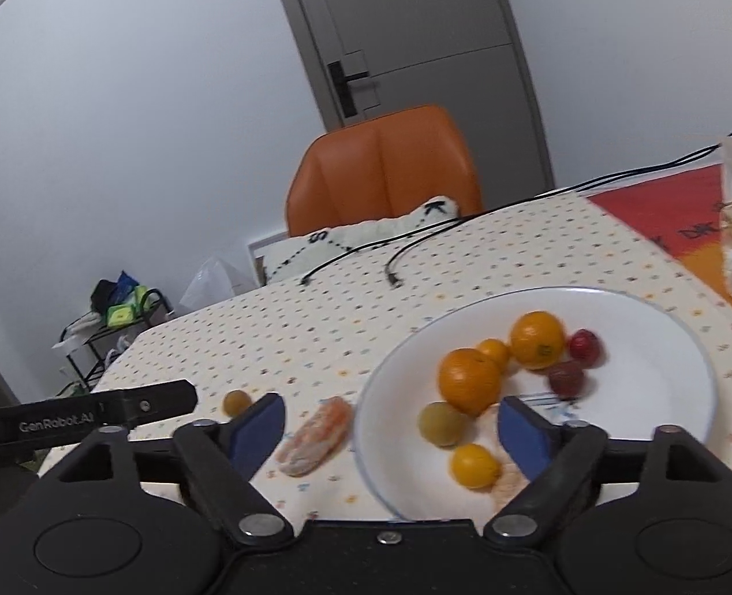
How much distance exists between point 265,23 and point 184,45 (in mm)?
363

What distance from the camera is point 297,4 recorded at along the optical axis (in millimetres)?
1420

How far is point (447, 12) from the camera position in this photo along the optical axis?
1443mm

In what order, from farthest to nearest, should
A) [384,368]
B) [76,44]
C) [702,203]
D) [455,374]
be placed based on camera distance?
[76,44]
[702,203]
[384,368]
[455,374]

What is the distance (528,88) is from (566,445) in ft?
6.074

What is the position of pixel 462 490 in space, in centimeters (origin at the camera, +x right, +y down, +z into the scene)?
(5.1, 10.4, 21.2)

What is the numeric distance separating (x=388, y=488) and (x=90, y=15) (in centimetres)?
221.9

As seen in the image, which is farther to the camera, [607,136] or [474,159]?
[474,159]

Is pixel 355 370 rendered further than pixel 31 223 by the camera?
No

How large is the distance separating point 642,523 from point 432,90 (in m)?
1.779

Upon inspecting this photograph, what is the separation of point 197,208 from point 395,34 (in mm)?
1109

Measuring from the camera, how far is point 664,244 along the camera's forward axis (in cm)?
36.2

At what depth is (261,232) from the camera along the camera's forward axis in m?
1.832

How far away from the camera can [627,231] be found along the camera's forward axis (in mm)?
401

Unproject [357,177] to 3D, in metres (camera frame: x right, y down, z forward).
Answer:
(-0.023, -0.283, 0.997)

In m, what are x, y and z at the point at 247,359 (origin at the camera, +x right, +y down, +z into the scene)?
(-0.126, 0.065, 0.444)

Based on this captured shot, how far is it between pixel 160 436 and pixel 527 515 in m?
0.390

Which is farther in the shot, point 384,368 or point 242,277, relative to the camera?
point 242,277

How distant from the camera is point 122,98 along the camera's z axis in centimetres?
155.0

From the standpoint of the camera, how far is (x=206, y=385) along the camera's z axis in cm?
42.2

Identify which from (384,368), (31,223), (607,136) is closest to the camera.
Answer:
(384,368)

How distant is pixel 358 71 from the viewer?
1550 millimetres

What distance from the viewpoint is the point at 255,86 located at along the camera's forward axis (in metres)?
1.574
